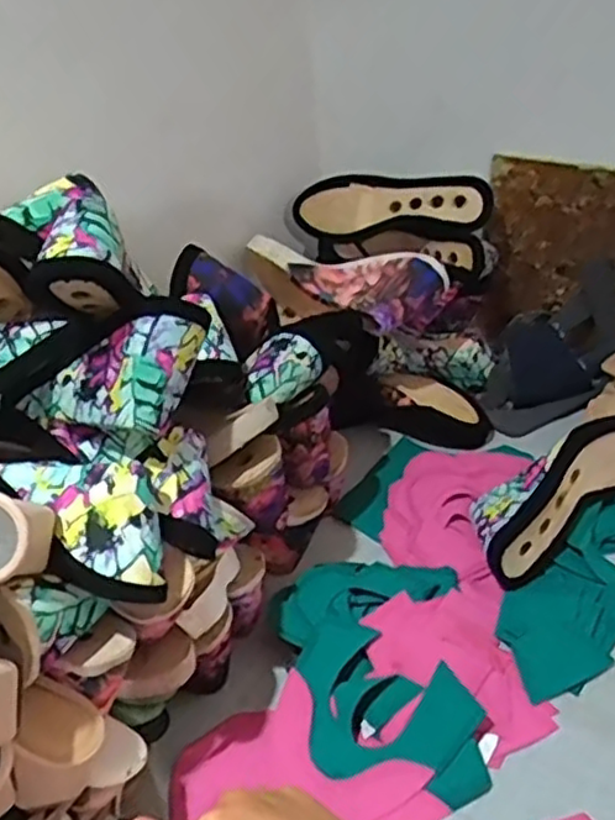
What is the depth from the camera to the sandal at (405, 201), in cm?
93.2
